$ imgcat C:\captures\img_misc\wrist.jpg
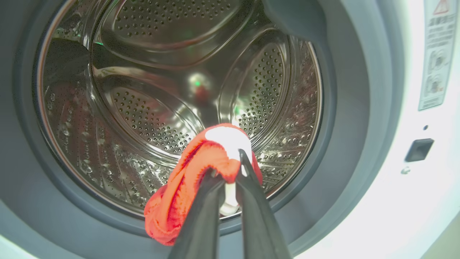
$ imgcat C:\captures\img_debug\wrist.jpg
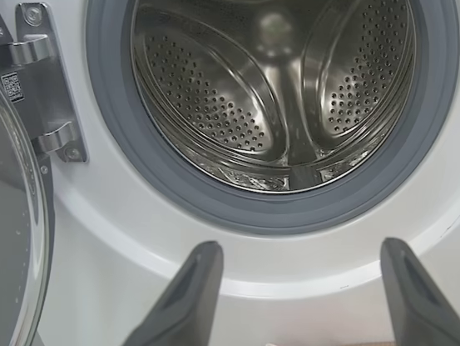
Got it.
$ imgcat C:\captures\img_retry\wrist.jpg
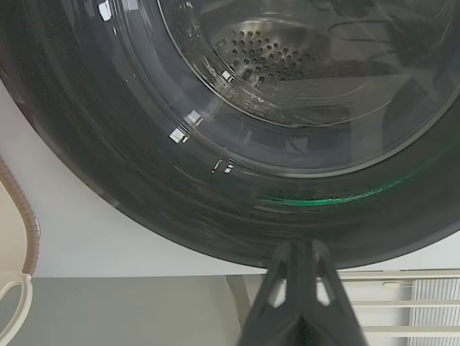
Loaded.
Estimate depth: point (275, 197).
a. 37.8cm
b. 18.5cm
a.

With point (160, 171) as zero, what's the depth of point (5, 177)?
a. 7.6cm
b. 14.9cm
a.

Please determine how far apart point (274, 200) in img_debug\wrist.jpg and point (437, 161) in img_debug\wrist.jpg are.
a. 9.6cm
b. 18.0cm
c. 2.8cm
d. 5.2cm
b.

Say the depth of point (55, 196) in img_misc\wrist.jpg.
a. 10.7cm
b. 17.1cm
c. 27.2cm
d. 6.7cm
b.

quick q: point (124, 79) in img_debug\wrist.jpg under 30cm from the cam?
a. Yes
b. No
b.

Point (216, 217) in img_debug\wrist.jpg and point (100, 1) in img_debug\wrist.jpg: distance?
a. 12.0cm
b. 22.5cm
b.

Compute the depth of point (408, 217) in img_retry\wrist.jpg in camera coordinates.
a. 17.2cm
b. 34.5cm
b.

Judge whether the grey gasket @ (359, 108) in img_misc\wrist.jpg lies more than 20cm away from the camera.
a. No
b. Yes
a.

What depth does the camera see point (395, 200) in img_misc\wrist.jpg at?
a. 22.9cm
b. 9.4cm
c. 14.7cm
c.

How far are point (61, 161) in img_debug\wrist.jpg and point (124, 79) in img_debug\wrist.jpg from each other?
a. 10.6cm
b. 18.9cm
a.

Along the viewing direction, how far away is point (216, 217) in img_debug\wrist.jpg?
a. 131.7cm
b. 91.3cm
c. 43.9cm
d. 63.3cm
c.

